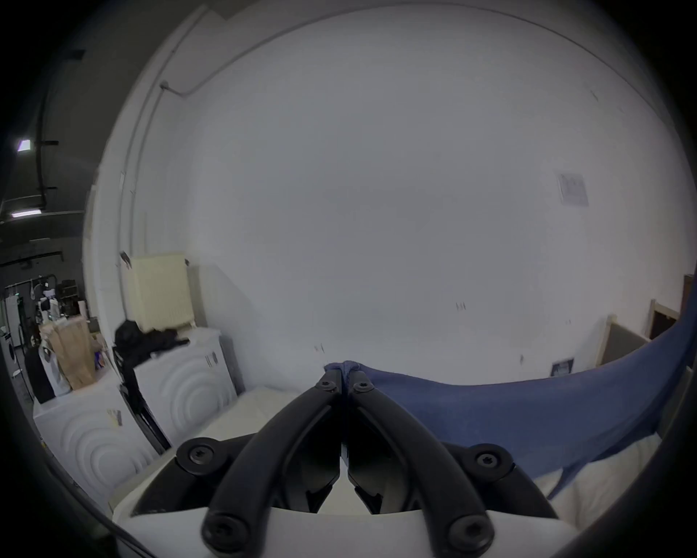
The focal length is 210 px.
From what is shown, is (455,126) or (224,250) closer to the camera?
(455,126)

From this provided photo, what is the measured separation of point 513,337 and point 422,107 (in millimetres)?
1097

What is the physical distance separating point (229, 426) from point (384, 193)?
1.201m

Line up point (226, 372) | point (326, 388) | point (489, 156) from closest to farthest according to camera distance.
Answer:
point (326, 388)
point (489, 156)
point (226, 372)

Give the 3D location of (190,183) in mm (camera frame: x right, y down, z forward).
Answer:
(-1163, -709, 1112)

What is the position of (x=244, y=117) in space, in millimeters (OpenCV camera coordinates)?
(-648, -1010, 913)

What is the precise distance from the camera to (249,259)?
3.339ft

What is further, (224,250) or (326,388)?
(224,250)

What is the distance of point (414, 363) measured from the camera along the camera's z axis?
2.751 ft

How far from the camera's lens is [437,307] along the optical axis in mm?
785

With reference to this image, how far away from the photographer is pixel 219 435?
0.592 metres

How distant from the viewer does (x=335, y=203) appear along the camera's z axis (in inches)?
33.35

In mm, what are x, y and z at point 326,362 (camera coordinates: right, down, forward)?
(-108, 403, 961)

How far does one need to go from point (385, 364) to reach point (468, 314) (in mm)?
423

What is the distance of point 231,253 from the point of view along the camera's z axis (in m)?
1.052

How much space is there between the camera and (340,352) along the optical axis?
3.060 ft

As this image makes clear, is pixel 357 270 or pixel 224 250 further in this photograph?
pixel 224 250

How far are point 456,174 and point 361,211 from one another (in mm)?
426

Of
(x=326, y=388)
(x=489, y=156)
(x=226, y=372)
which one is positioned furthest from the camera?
(x=226, y=372)

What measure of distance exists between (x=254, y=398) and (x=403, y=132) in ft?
4.723

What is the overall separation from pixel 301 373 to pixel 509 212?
4.092ft

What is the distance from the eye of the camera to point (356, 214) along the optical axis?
0.829m

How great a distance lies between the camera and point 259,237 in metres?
0.980
